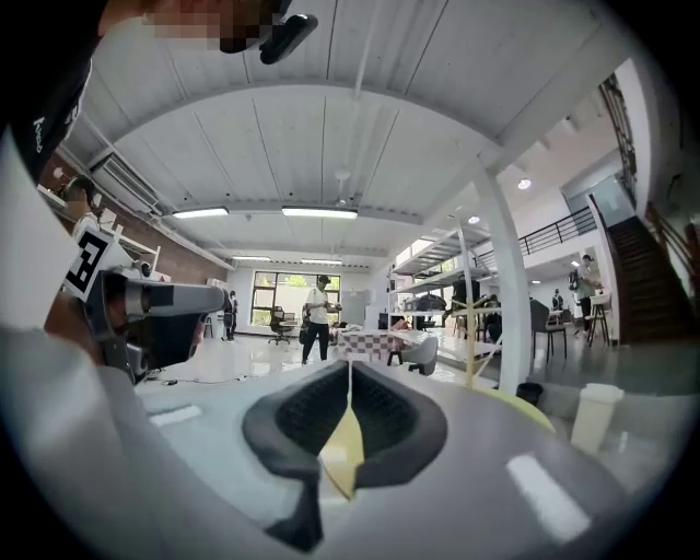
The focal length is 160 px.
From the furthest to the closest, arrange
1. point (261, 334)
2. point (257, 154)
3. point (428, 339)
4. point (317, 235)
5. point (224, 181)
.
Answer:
point (261, 334)
point (317, 235)
point (224, 181)
point (257, 154)
point (428, 339)

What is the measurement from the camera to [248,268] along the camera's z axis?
17.652ft

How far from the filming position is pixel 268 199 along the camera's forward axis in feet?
9.025

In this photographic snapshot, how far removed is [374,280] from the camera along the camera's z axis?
638.2 cm

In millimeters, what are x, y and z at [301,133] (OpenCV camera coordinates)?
(-597, -1743, 1566)

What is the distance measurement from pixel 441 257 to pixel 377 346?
5.720ft

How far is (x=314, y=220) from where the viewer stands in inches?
138.07

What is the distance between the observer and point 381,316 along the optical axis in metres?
6.245

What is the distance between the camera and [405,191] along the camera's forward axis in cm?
256.8

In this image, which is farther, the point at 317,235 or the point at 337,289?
the point at 337,289

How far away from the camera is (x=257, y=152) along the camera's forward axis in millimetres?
1743

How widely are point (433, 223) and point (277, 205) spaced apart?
3.074 meters

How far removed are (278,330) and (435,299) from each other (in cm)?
452.2

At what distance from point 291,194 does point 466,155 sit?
2.816m

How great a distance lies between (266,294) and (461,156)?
6244 mm

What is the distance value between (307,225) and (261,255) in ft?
7.849

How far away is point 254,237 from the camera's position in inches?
164.48

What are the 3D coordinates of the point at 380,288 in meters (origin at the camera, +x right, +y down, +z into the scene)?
(1.138, 0.371, 6.383)

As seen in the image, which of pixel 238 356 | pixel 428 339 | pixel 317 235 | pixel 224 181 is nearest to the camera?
pixel 428 339

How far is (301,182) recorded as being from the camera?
2.394 meters

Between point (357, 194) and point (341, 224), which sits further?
point (341, 224)

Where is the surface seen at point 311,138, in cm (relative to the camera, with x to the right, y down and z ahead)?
(-48.8, -172.3, 163.7)

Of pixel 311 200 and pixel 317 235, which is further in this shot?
pixel 317 235
